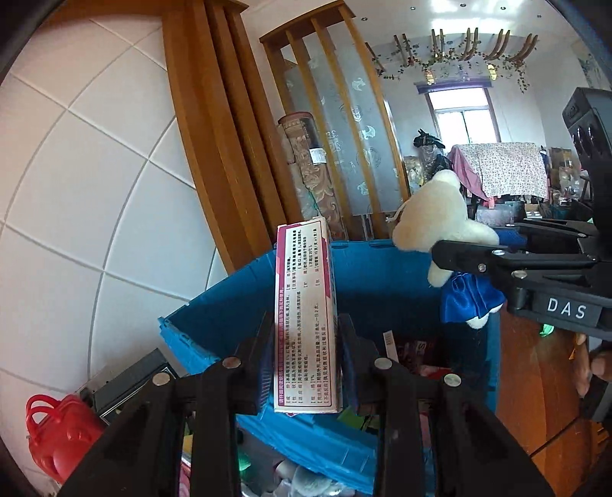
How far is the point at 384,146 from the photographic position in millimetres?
1271

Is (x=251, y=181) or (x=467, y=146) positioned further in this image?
(x=467, y=146)

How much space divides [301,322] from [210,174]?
82.5 cm

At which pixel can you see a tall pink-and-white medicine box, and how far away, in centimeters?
(304, 275), 11.2 centimeters

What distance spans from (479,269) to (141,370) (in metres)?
0.694

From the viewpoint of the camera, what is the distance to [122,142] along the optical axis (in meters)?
0.554

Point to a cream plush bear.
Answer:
[432, 226]

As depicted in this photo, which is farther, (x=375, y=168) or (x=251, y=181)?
(x=375, y=168)

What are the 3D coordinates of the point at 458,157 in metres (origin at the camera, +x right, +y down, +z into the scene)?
(2.203, -1.458, 2.623)

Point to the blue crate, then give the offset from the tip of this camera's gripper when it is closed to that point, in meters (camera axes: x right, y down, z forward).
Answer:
[386,279], offset (0.181, 0.011, 0.366)

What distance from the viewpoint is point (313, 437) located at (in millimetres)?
155

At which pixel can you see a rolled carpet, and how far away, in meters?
(310, 172), 1.244 meters

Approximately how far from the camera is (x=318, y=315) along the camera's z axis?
10.0 cm

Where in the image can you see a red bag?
(57,432)

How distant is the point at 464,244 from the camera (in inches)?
4.68

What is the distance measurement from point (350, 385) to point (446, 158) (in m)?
3.819

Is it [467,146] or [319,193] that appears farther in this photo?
[467,146]

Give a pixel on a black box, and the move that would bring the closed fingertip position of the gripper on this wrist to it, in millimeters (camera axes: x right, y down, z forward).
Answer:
[130,382], offset (-439, 279, 278)

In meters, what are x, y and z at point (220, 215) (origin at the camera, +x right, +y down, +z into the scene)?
(-0.309, -0.157, 0.812)

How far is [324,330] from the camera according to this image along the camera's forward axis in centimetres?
9.7

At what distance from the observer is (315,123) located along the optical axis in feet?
4.375

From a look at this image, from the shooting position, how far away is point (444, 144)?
3257 millimetres

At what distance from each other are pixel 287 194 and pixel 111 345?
97.7 cm
